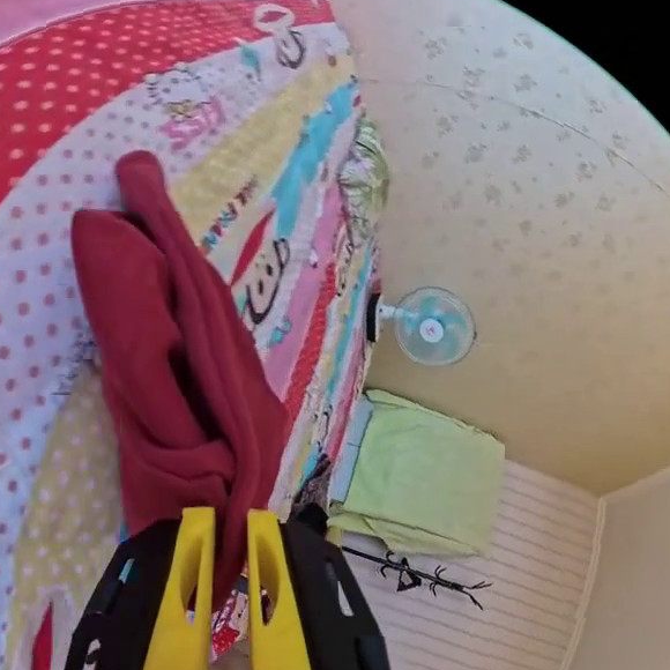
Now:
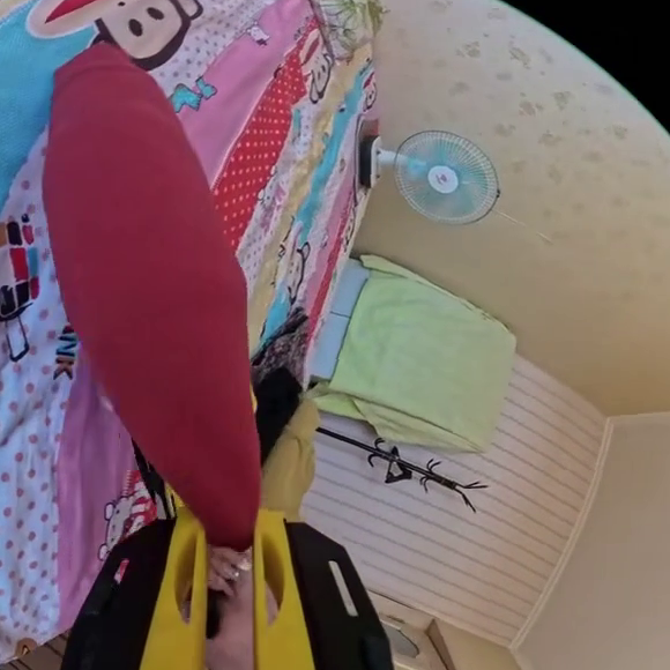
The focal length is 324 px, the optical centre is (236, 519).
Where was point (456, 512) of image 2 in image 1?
[466, 612]
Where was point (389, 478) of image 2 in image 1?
[401, 587]
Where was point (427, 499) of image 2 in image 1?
[437, 603]
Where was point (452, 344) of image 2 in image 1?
[448, 461]
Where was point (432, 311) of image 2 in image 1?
[429, 433]
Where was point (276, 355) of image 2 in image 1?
[309, 492]
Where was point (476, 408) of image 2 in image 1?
[474, 515]
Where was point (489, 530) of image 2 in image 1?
[498, 625]
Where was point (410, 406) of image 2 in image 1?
[415, 520]
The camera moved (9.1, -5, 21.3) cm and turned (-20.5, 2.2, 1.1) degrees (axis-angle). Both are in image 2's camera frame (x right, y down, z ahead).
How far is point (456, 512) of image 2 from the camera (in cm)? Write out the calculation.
In image 1: (466, 612)
Lens distortion: too large to triangulate
Depth by eye ~ 203.6 cm
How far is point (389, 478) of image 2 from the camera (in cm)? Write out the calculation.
In image 1: (401, 587)
Lens distortion: too large to triangulate
Depth by eye ~ 191.6 cm
